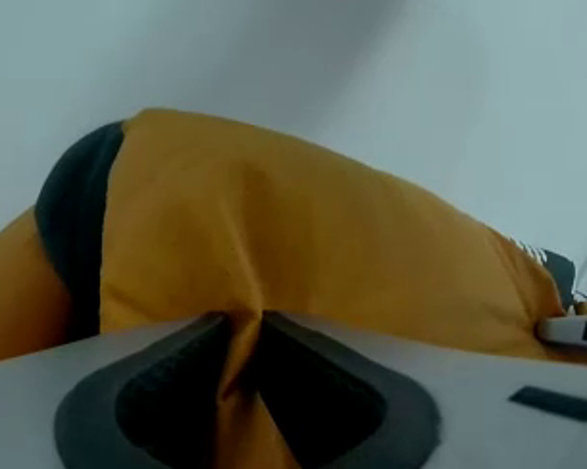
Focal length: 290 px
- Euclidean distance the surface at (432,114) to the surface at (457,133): 2.9 inches
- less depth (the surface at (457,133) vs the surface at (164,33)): The surface at (164,33)
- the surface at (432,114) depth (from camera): 15.9 inches
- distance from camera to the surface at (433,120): 16.2 inches
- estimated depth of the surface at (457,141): 17.7 inches
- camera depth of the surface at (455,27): 13.8 inches
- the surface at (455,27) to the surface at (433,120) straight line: 5.9 inches
